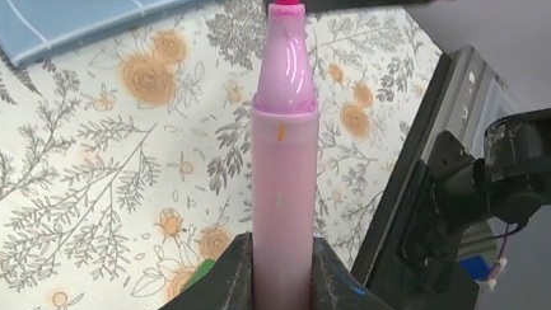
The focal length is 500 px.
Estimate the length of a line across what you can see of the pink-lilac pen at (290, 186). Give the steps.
Physical size ~ 1.4 cm
Endpoints: (252, 186), (314, 186)
Size in pixels = 314 - 252 = 62 px
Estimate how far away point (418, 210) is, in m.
0.51
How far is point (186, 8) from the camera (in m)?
0.44
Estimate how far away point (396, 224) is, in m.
0.49
